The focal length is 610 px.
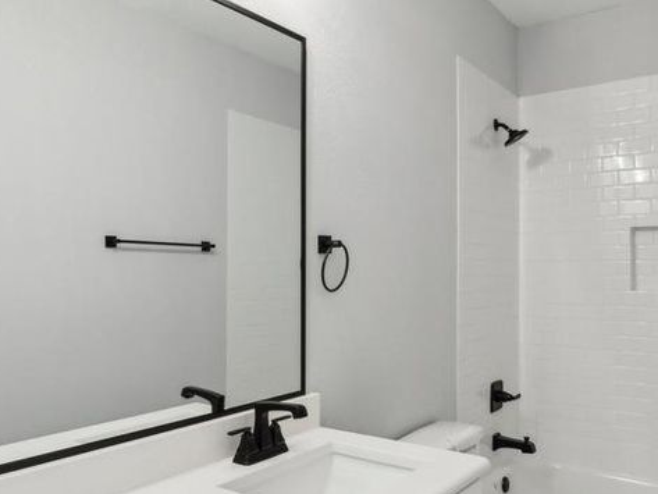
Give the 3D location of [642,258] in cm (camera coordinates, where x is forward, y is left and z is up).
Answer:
(299, -153, -6)

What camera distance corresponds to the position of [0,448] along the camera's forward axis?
3.50ft

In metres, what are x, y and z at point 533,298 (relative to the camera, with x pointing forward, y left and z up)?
(3.25, -1.09, -0.28)

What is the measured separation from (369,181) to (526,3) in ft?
5.32

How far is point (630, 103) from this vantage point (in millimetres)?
3023

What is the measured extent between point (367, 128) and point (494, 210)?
1.16m

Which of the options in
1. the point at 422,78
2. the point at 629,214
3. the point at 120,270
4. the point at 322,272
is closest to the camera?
the point at 120,270

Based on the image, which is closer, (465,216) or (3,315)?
(3,315)

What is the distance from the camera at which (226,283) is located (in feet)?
5.05

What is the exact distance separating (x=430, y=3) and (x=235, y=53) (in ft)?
3.95

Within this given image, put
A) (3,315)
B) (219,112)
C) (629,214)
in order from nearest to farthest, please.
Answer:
(3,315)
(219,112)
(629,214)

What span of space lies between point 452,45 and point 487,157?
1.87 feet

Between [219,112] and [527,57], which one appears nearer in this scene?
[219,112]

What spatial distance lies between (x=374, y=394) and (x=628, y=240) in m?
1.68

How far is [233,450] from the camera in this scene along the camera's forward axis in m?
1.47

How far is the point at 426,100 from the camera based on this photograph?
2.43m

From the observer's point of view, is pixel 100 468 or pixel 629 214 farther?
pixel 629 214

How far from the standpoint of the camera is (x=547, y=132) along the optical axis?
3.25 meters

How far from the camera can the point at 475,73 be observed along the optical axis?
9.30 ft

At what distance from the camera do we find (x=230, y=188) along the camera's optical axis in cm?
155

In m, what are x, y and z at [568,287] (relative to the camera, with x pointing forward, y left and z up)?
(3.15, -1.23, -0.21)

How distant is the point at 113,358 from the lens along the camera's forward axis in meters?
1.27

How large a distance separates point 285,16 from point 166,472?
4.11ft
